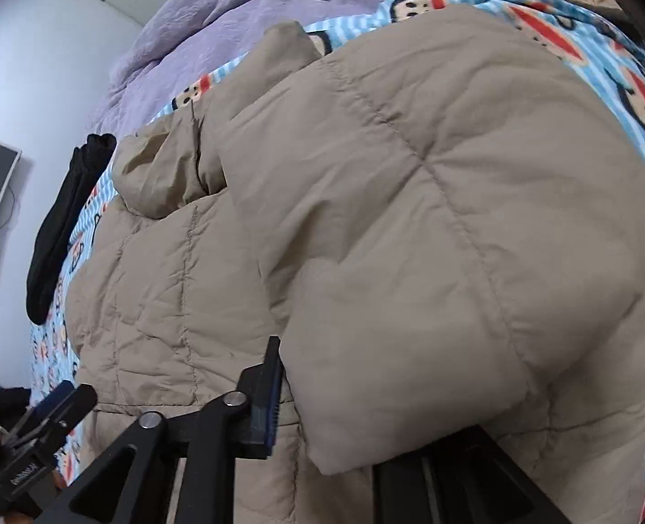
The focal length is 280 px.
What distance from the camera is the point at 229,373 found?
0.119 metres

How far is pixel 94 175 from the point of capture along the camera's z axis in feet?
1.229

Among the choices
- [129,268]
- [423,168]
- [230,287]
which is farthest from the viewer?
[129,268]

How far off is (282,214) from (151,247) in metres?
0.145

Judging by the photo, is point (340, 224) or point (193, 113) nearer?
point (340, 224)

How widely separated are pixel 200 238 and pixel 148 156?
0.124m

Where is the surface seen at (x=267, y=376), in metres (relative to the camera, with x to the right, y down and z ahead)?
(-0.018, 0.037, 0.084)

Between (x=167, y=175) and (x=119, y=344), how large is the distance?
5.63 inches

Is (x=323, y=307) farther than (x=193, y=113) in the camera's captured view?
No

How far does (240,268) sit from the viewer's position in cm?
13.6

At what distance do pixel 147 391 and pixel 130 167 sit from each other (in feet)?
0.652

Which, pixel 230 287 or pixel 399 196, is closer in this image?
pixel 399 196

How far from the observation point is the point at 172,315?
0.149m

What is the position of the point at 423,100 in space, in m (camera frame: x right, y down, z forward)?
(0.038, -0.060, 0.085)

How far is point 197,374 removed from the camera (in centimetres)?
12.9

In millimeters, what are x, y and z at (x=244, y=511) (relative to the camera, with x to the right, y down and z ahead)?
(-42, 145, 109)

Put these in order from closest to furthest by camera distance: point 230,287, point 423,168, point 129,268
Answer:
point 423,168
point 230,287
point 129,268

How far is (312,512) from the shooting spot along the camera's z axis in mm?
100

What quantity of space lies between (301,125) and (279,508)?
0.190m

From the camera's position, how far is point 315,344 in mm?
84

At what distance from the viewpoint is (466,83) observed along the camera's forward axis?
7.6 centimetres

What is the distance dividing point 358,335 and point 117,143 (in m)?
0.633

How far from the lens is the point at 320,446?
2.84 inches
